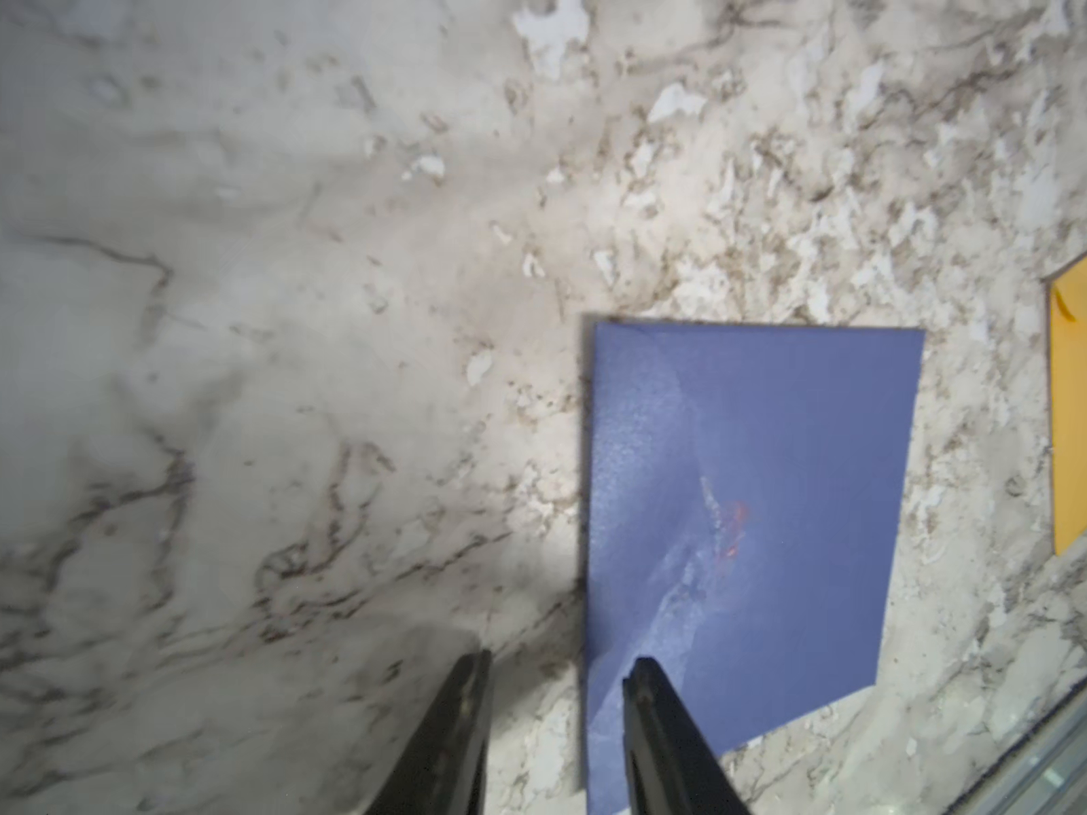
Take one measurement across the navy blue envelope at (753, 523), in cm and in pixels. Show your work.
Actual size ≈ 11.0 cm
Endpoints: (748, 739), (758, 326)
Size in pixels = sqrt((758 - 748)^2 + (739 - 326)^2) = 413 px
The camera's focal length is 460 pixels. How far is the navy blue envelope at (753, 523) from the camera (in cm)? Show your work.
Distance from the camera = focal length * actual size / size in pixels = 460 * 11.0 / 413 = 12.3 cm
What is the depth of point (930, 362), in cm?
13.8
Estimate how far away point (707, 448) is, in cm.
10.9
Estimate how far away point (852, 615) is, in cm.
14.2
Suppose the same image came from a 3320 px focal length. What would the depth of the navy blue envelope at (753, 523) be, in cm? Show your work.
Distance from the camera = focal length * actual size / size in pixels = 3320 * 11.0 / 413 = 88.4 cm
